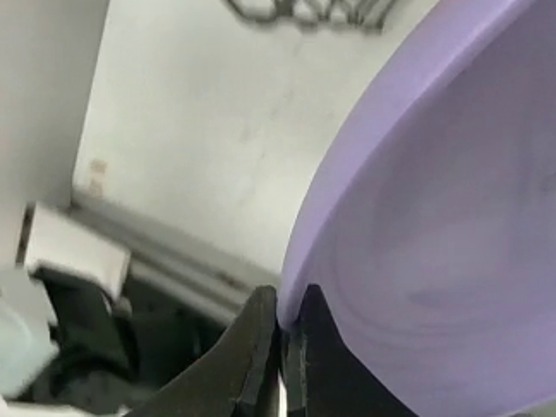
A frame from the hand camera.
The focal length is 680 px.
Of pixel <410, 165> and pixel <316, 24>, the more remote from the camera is pixel <316, 24>.
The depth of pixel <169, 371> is 49.3 centimeters.
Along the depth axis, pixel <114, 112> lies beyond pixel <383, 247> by 50.8 centimeters.
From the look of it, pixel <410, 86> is 9.3 centimeters from the camera.
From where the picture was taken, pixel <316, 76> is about 47.1 centimeters away.
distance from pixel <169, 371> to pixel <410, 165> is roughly 39.5 centimeters
